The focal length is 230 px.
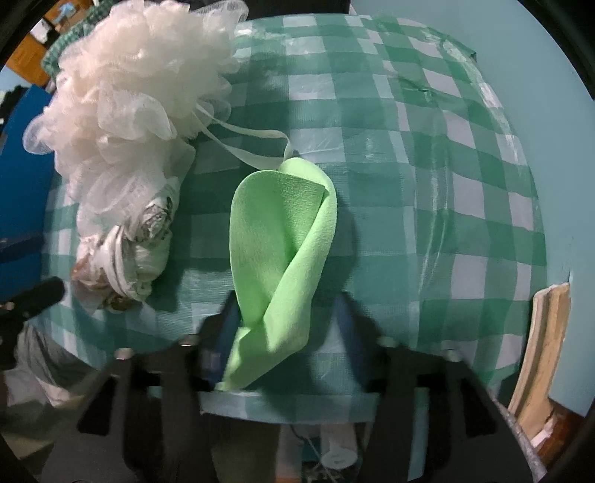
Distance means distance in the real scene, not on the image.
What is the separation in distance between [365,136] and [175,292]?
158 mm

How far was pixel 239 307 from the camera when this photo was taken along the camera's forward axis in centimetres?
10.5

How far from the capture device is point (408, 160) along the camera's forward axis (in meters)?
0.122

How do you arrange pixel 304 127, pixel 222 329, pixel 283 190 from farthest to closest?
pixel 304 127, pixel 283 190, pixel 222 329

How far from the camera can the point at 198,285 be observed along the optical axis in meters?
0.134

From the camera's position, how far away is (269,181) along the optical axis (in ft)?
0.341

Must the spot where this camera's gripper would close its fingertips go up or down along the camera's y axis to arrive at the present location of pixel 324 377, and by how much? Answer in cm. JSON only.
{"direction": "down", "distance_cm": 4.2}

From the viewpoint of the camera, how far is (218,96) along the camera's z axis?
0.142 metres

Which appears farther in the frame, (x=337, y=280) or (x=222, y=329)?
(x=337, y=280)

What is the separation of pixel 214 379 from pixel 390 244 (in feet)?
0.356

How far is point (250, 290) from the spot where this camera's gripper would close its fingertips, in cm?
3.1

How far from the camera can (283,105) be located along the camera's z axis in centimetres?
13.9

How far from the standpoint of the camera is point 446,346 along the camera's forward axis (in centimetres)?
10.5

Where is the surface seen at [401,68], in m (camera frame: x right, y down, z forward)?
(0.092, -0.141, 0.129)

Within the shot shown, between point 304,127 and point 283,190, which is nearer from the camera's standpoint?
point 283,190

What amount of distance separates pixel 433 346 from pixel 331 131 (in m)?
0.148

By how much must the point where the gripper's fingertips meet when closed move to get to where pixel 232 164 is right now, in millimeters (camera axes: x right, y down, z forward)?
(-37, -87, 10)

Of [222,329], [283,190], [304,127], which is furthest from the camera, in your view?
[304,127]

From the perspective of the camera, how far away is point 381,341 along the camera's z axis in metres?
0.077

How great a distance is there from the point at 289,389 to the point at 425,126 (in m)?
0.193

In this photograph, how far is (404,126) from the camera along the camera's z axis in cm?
12.5

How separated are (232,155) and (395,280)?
0.414 ft

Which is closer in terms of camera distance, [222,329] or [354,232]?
[222,329]

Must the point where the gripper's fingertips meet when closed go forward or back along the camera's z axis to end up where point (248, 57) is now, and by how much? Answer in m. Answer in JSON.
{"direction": "forward", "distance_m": 0.020}

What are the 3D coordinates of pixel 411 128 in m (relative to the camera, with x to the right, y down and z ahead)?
(0.083, -0.076, 0.124)

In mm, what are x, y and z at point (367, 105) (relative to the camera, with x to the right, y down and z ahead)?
(54, -93, 130)
